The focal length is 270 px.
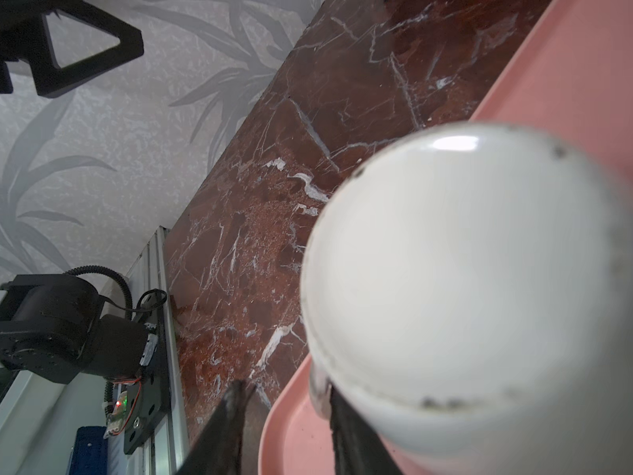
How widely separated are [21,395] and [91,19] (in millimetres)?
637

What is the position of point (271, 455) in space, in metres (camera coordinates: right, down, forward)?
(-0.027, 0.123, 0.157)

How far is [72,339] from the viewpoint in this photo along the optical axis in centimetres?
22.9

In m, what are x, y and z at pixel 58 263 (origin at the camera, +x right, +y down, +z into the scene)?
(-0.537, 0.050, 0.493)

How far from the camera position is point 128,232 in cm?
54.1

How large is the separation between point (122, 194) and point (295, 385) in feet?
1.791

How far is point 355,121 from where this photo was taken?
0.895 feet

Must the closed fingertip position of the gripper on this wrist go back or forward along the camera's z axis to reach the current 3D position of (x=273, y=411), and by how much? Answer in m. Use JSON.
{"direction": "forward", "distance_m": 0.071}

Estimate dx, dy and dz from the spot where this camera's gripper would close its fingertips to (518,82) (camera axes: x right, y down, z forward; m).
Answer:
(0.131, -0.138, 0.083)

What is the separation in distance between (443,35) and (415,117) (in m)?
0.083

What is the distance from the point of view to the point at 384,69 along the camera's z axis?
0.280m

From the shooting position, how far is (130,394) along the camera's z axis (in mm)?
290

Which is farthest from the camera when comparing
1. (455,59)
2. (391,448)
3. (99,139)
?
(99,139)

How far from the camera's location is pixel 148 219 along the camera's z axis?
552 millimetres

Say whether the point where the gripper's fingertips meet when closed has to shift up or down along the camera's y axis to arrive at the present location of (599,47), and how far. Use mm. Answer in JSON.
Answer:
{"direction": "up", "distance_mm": 143}

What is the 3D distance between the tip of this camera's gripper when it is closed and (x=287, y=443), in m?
0.095

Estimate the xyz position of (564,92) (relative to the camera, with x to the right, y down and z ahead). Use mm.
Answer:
(129, -72, 159)

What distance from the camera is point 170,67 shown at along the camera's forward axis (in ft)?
1.564

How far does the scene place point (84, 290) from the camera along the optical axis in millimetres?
258

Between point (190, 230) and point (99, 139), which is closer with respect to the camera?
point (190, 230)

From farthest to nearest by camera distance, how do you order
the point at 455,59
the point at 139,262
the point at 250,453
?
1. the point at 139,262
2. the point at 455,59
3. the point at 250,453

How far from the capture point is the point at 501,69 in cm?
19.4

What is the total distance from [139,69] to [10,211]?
13.45 inches

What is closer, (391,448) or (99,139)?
(391,448)

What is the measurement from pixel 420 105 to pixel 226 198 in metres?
0.280

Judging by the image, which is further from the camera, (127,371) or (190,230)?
(190,230)

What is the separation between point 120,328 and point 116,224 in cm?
33.4
